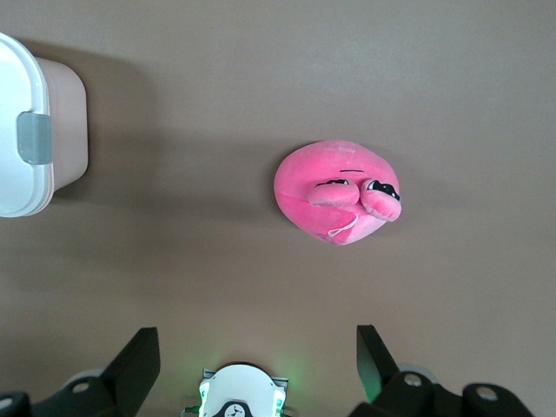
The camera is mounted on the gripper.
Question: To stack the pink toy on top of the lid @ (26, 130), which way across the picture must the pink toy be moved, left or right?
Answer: left

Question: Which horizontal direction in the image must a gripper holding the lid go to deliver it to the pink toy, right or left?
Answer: right

